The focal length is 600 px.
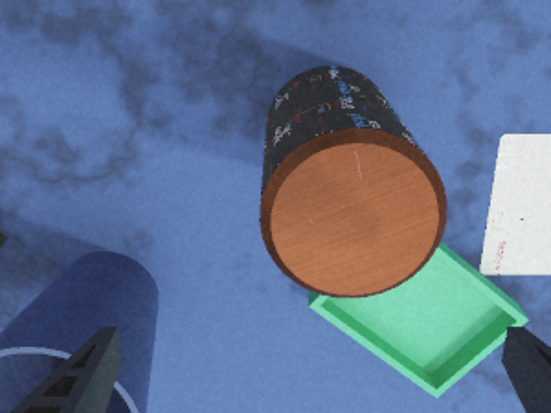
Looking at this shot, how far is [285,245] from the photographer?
210mm

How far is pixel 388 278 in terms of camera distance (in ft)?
0.71

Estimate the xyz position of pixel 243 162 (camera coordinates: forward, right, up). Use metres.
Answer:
(0.327, -0.018, 0.024)

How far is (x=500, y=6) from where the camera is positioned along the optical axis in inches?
11.56

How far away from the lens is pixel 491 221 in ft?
1.11

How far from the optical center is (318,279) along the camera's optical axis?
21.6 cm

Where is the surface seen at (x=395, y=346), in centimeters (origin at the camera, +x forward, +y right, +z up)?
(37.1, 7.5, -8.7)

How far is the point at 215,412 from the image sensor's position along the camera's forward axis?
1.302 ft

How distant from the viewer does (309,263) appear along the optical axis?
0.699ft

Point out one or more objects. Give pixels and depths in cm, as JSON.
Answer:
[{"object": "tray", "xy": [428, 320], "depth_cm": 36.3}, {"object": "card", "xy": [539, 202], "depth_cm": 33.5}, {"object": "cup", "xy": [61, 331], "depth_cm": 25.9}, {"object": "can", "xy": [346, 188], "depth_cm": 20.1}]

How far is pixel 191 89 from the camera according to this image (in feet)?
1.02
